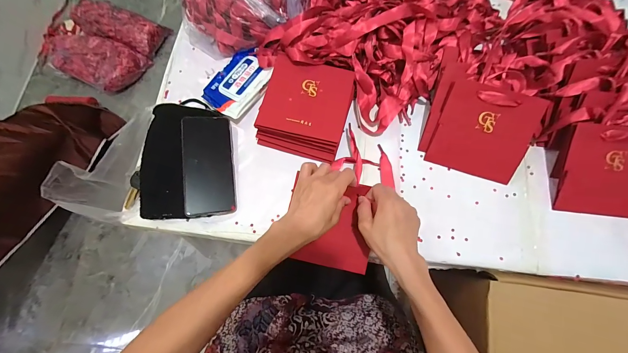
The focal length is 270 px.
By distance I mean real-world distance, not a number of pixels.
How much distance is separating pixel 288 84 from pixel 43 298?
5.181 feet

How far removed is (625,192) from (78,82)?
6.935 feet

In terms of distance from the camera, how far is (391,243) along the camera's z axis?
34.1cm

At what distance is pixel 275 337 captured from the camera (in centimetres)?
45.8

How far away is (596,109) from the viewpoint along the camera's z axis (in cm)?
40.1

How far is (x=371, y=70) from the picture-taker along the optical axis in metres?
0.486

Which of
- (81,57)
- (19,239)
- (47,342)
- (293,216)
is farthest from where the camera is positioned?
(81,57)

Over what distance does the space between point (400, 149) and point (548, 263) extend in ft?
0.931

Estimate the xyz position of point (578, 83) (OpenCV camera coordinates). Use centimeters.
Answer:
(41.0, -14.5, 41.3)

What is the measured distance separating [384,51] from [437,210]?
290 millimetres

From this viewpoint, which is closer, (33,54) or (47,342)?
(47,342)

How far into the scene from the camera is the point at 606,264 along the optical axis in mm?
407

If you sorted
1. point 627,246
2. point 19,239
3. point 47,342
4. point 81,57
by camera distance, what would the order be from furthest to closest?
point 81,57, point 47,342, point 19,239, point 627,246

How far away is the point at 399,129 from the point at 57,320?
64.57 inches

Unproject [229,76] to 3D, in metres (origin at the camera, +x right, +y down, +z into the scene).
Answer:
(-0.157, -0.186, 0.494)

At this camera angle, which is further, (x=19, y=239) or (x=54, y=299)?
(x=54, y=299)

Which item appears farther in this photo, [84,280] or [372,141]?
[84,280]

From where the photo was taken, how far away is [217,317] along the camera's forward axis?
0.999ft

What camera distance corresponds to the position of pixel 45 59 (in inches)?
55.34

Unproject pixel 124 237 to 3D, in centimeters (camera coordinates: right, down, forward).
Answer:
(-87.0, 28.0, 122.1)

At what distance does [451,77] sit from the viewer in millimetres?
433

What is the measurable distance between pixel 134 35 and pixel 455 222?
170.4 centimetres

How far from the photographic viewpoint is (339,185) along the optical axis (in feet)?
1.196
